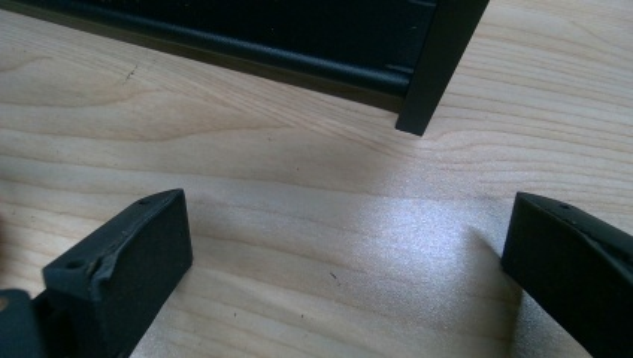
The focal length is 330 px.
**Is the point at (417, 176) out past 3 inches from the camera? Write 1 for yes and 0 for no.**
1

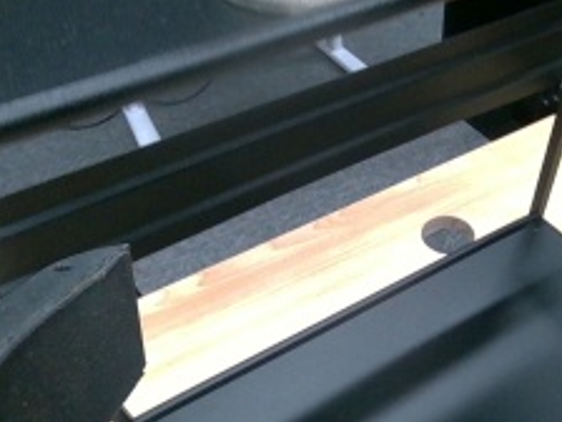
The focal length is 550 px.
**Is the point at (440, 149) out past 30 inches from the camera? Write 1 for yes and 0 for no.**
1

